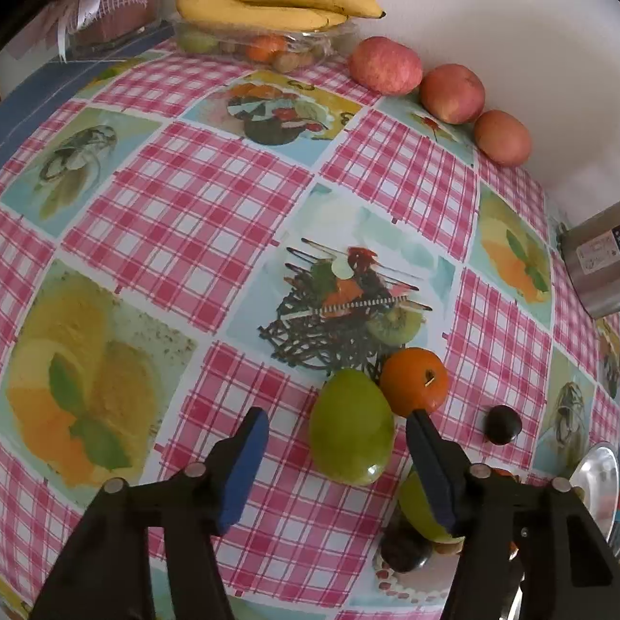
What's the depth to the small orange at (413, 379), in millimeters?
About 134 millimeters.
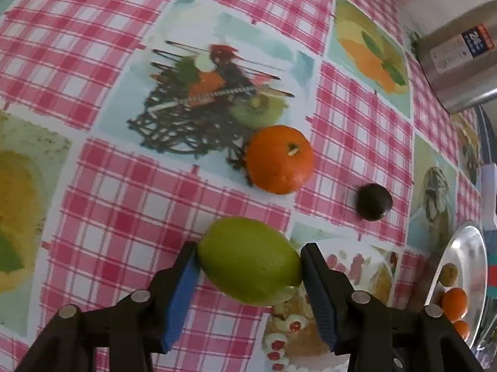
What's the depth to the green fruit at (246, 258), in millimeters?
About 101 millimeters.
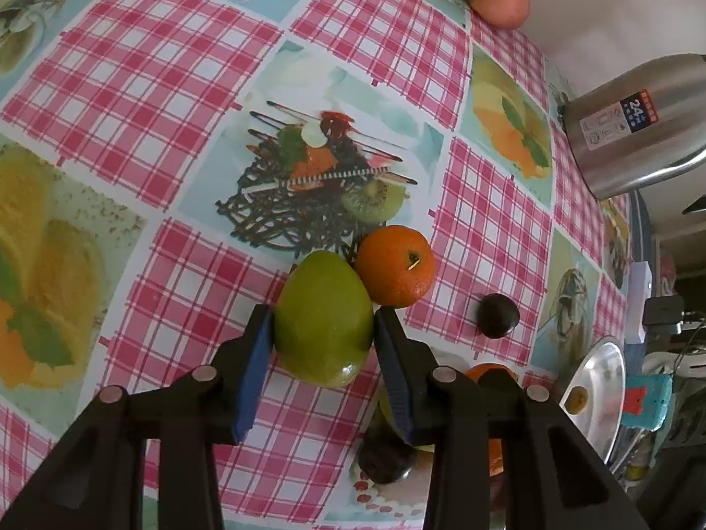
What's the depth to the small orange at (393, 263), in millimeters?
About 128 millimeters.
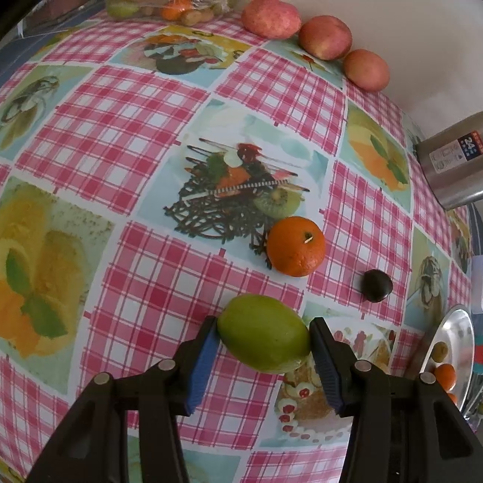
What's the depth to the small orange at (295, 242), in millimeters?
About 125 millimeters.
